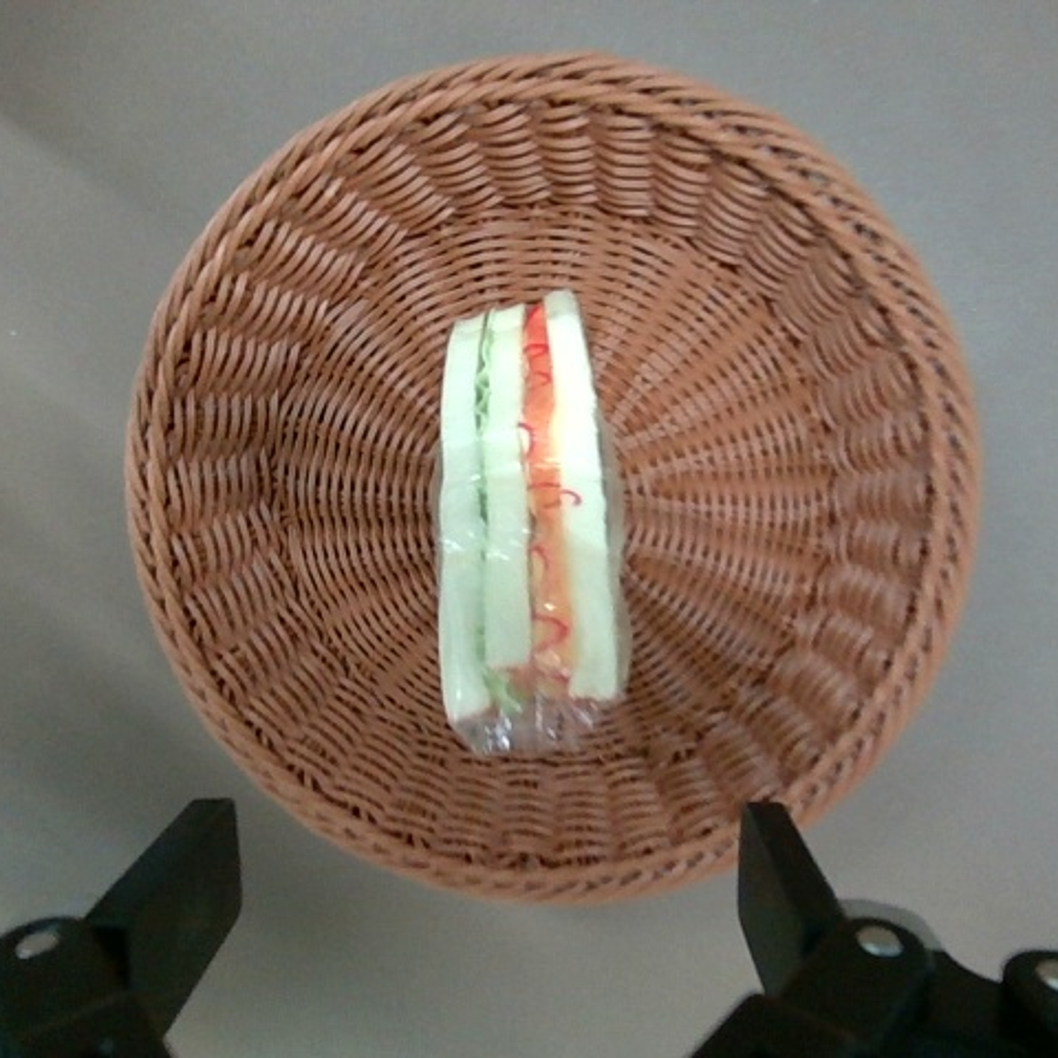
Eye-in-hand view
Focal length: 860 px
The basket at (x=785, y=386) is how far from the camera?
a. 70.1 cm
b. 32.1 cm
b

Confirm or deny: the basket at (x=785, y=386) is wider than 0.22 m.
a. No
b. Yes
b

